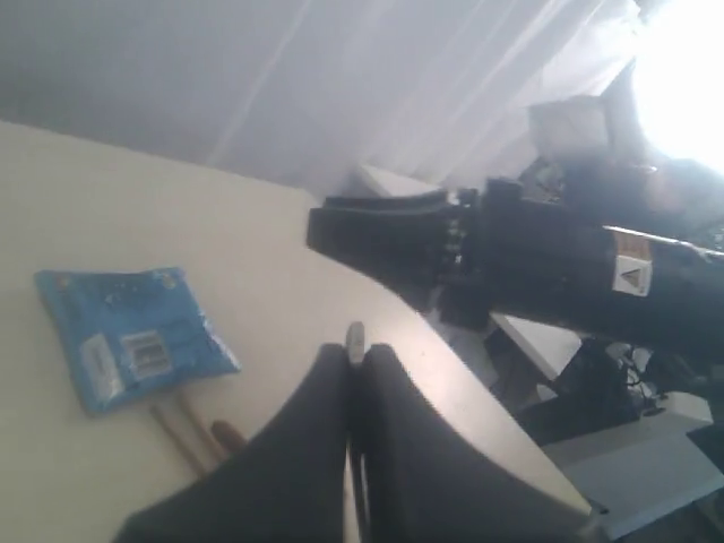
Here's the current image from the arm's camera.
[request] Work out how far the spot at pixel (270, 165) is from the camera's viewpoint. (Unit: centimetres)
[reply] 128.1 cm
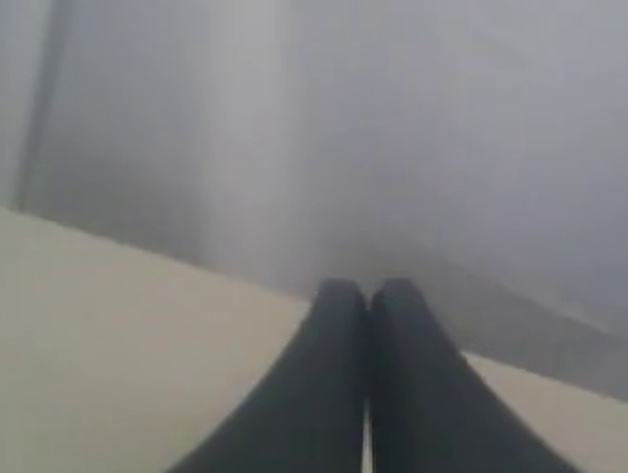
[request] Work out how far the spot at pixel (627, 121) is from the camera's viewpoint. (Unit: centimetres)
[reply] 96.4 cm
